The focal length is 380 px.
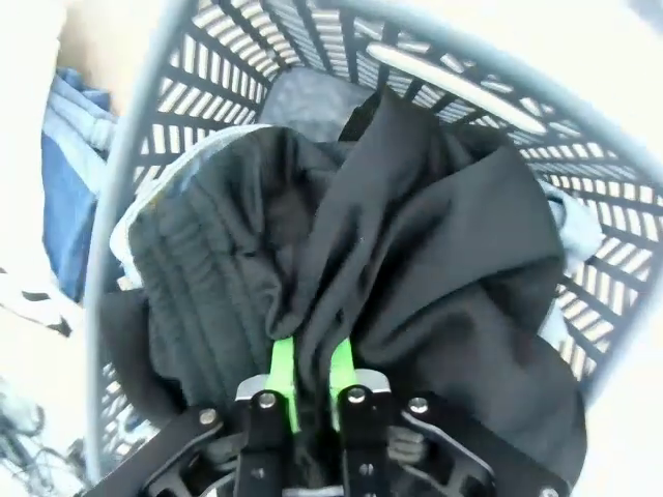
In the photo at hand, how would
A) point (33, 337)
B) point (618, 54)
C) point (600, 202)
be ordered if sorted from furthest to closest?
point (33, 337) → point (618, 54) → point (600, 202)

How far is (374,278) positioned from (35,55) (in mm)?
291

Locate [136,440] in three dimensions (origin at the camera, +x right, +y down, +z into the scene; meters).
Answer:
(-0.145, 0.137, 0.230)

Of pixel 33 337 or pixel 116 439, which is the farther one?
pixel 33 337

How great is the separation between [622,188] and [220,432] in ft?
0.62

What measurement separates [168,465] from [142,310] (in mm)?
77

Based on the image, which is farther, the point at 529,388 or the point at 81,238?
the point at 81,238

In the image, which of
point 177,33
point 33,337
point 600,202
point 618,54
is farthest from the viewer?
point 33,337

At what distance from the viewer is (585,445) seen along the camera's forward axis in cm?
11.7

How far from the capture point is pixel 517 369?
0.12 meters

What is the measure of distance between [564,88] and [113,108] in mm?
288

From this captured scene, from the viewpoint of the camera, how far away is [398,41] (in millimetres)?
119

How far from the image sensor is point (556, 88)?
0.10 metres

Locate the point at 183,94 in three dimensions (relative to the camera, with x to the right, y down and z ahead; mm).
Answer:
(-61, -67, 138)

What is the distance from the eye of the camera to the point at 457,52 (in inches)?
4.17

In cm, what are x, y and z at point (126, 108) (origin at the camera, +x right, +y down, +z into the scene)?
(-7.5, -5.4, 11.6)

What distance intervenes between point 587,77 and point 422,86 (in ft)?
0.48

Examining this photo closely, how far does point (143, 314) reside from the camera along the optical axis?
0.14 m

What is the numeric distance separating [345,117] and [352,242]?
13.3 cm

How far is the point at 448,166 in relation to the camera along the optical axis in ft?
0.42

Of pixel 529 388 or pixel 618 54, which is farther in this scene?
pixel 618 54

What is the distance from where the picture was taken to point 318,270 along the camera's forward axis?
11.9 cm

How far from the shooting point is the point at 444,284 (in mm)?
122
